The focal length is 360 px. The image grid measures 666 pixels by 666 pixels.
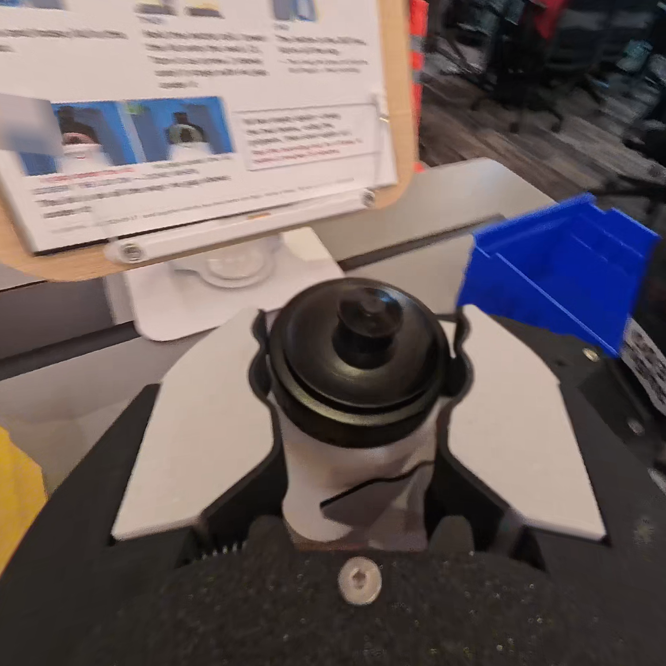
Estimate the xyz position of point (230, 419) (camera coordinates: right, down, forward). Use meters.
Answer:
(-0.022, 0.019, 0.081)

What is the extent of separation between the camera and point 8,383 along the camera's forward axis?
33.4cm

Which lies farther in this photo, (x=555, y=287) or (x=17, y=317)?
(x=555, y=287)

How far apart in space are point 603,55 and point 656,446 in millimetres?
3763

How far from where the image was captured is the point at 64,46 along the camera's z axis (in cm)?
22.3

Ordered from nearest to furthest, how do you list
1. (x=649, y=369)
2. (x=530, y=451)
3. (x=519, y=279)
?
(x=530, y=451) < (x=649, y=369) < (x=519, y=279)

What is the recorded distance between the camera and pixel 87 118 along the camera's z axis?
23.6 cm

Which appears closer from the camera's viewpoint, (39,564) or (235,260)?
(39,564)

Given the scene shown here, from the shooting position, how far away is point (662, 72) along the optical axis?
3.256 meters

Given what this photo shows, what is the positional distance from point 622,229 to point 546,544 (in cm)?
49.2

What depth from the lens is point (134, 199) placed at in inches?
10.07

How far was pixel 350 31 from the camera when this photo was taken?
287 millimetres

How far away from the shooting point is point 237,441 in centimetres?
7.6

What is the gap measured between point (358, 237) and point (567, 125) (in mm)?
3163

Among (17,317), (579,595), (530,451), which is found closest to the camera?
(579,595)

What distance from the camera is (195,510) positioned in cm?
6.4

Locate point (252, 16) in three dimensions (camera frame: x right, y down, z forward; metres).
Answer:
(-0.054, -0.222, 0.257)

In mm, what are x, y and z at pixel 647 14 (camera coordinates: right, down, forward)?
(2307, -2321, 2389)

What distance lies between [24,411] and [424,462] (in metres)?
0.340

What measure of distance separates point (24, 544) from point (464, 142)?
2.720 m

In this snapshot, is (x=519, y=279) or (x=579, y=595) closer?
(x=579, y=595)

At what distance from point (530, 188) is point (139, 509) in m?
0.746

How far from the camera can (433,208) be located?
0.556 m
